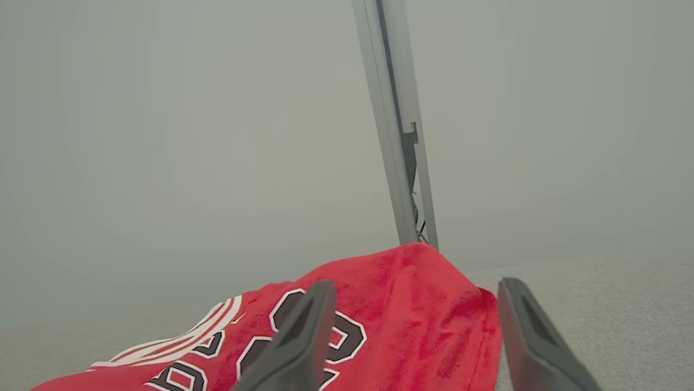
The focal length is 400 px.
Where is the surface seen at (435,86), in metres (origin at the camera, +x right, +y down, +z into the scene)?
(0.140, -0.171, 0.651)

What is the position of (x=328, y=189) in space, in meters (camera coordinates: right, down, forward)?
(-0.032, -0.009, 0.724)

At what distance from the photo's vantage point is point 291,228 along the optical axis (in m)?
0.75

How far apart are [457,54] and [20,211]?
82.6 centimetres

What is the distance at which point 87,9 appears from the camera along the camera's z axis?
2.328 feet

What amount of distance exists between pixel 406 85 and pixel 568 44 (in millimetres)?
247

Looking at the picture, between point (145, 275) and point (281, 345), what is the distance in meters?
0.84

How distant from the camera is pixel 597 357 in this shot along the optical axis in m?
0.24

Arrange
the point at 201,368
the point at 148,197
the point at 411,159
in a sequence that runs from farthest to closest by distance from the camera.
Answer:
the point at 148,197 > the point at 411,159 > the point at 201,368

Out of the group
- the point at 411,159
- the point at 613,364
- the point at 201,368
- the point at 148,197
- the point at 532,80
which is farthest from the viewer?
the point at 148,197

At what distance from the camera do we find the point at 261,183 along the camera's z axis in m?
0.74

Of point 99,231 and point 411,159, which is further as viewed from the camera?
point 99,231

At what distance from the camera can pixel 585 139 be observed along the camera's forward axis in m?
0.61

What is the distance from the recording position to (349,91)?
677 mm

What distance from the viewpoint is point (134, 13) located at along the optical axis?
700 millimetres

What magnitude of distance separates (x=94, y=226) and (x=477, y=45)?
742 mm

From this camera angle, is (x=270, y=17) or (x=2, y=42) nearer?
(x=270, y=17)

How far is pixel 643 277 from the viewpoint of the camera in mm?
333

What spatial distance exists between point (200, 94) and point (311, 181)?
218 mm

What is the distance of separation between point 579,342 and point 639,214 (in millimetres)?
490

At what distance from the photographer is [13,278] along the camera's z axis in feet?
2.87

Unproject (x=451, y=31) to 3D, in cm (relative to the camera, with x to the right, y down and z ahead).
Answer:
(15.6, -24.4, 62.5)

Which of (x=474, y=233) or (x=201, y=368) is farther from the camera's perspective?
(x=474, y=233)
